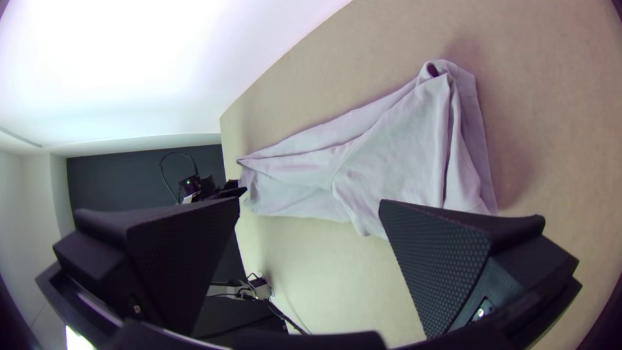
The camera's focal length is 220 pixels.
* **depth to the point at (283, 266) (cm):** 55.6
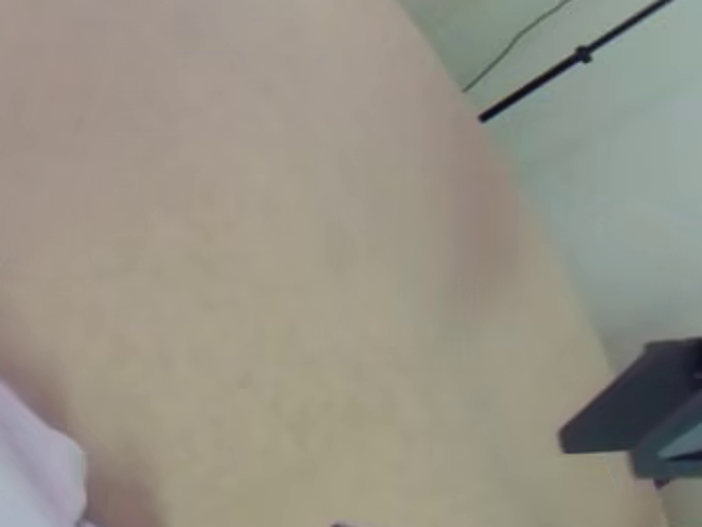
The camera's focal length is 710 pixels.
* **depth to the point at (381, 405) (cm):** 34.1
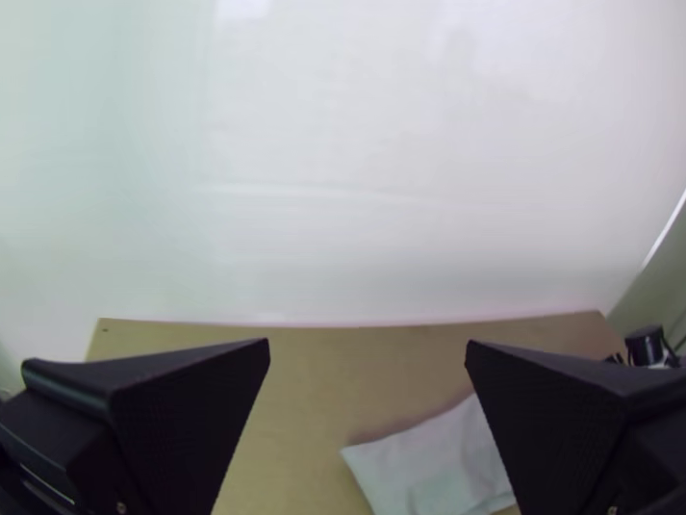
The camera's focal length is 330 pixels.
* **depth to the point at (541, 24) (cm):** 30.6
